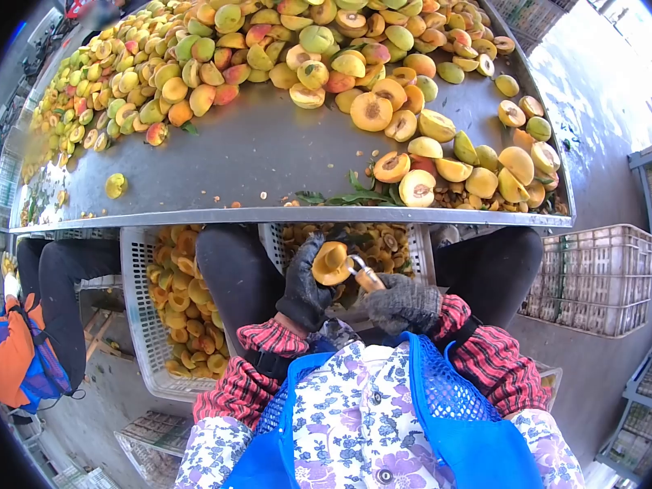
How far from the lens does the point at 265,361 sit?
0.309m

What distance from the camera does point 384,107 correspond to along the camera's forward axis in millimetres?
371

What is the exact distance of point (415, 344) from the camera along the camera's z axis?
243 mm

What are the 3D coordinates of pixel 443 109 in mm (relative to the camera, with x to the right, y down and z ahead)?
(232, -271, 412)

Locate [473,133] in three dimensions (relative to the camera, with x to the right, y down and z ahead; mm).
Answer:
(295, -225, 408)

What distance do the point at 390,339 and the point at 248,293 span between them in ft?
0.737

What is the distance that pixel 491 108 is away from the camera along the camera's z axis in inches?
15.92

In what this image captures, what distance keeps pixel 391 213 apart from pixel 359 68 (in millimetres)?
271

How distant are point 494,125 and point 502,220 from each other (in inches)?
9.47

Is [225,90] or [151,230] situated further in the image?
[151,230]

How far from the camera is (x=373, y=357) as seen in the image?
272 millimetres

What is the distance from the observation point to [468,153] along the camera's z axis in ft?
1.161

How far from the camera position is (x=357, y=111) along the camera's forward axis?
15.21 inches

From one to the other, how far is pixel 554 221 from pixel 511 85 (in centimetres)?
34.0

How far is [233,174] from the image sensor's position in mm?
420

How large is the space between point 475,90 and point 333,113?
1.102 ft

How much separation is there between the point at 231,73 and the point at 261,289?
16.32 inches

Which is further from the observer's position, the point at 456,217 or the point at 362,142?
the point at 362,142

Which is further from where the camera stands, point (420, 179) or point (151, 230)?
point (151, 230)

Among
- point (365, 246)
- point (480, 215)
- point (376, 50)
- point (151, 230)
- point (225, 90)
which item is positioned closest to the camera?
point (480, 215)

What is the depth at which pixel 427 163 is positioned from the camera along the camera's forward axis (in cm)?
37.1

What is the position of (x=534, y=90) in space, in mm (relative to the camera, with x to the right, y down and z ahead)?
(514, -388, 370)

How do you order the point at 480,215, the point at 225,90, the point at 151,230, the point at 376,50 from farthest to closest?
1. the point at 151,230
2. the point at 225,90
3. the point at 376,50
4. the point at 480,215
